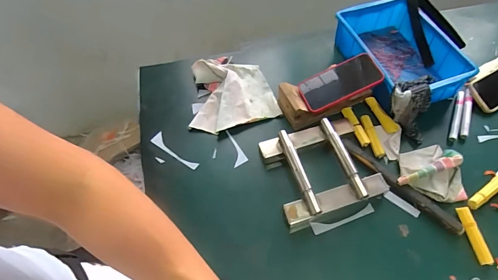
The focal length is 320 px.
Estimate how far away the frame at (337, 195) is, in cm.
61.7
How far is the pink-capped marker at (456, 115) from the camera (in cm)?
70.6
